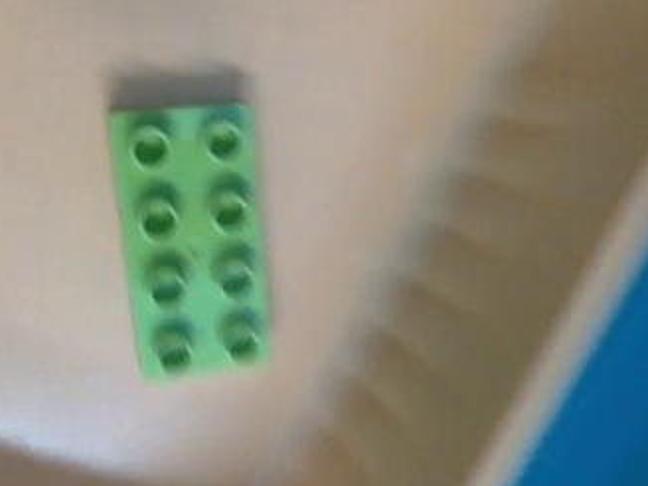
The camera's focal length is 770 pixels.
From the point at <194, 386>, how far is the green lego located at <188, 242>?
4.1 cm
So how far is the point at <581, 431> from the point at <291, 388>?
9.6 cm
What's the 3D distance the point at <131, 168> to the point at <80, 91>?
2.1 cm
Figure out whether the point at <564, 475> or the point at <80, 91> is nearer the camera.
The point at <80, 91>
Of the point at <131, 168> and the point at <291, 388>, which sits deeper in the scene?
The point at <291, 388>
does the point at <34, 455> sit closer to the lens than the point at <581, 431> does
Yes
